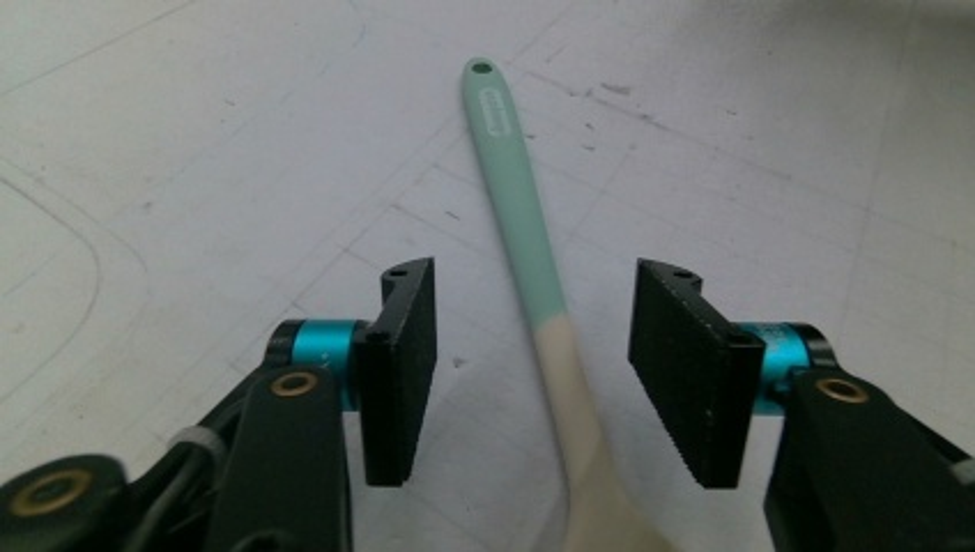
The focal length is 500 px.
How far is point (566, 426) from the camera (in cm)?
10.6
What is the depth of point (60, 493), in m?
0.048
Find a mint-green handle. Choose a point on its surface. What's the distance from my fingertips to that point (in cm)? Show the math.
Where the fingertips would meet: at (530, 309), depth ≈ 11.4 cm
Mint-green handle: at (488, 104), depth ≈ 16.1 cm
Forward = object depth - fingertip depth = 16.1 - 11.4 = 4.7 cm
Right of the fingertips ≈ -0.9 cm
Down from the fingertips ≈ -6.3 cm
Distance = sqrt(forward^2 + right^2 + down^2) = sqrt(4.7^2 + (-0.9)^2 + (-6.3)^2) = 7.9 cm
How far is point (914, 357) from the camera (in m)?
0.124
